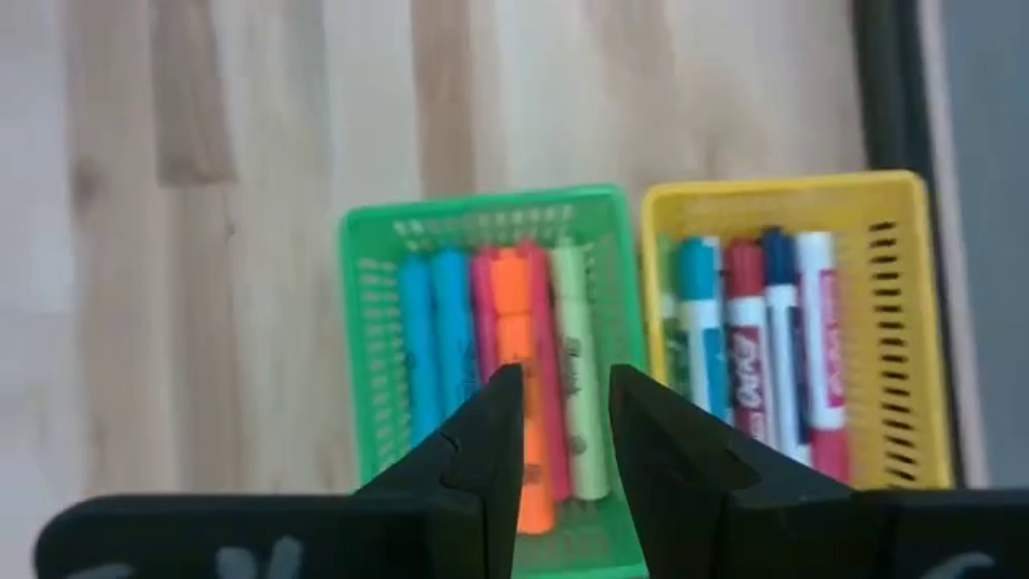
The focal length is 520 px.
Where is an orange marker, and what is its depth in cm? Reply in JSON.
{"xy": [508, 266], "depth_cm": 22.7}
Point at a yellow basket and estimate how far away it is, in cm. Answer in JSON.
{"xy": [865, 206], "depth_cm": 22.0}
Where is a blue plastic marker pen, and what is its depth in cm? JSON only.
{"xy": [415, 280], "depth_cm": 24.1}
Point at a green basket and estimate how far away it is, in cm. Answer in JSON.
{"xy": [590, 547], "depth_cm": 20.9}
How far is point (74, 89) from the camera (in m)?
0.258
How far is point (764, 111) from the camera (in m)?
0.265
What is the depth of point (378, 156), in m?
0.260
